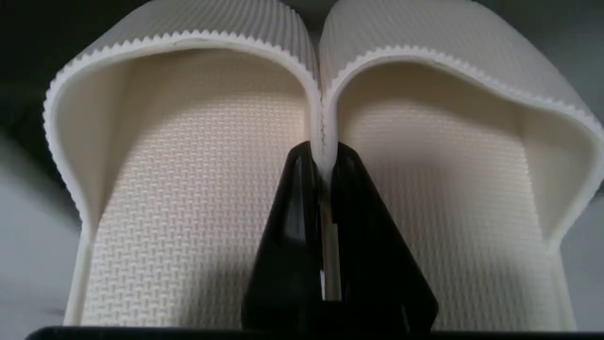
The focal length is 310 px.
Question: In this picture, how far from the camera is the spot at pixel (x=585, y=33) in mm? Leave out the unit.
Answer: 225

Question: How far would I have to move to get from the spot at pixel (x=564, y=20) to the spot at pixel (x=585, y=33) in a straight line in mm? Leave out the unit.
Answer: 21

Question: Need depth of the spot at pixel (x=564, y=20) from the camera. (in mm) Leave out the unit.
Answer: 238

